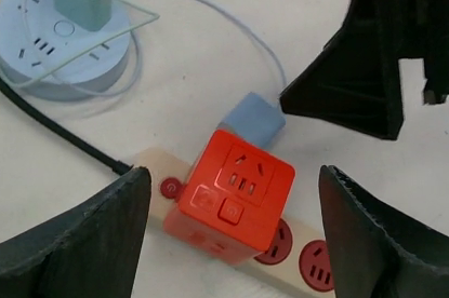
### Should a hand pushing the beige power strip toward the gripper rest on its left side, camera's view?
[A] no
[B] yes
B

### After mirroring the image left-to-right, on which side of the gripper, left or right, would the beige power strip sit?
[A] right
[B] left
A

